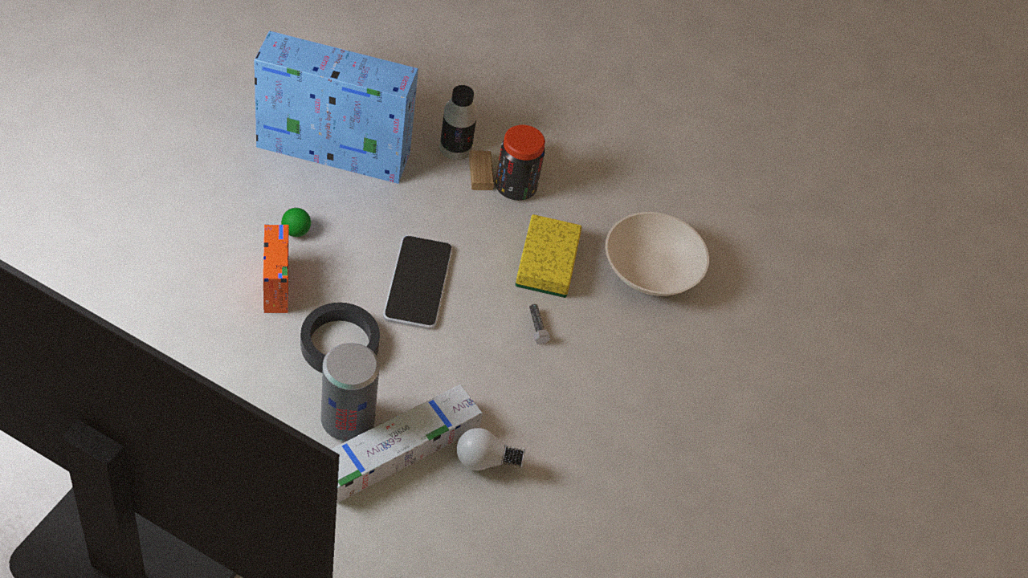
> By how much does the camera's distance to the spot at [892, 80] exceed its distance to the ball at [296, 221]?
0.38 metres
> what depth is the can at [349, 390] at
1.64 metres
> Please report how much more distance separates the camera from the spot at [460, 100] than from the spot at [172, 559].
0.36 metres
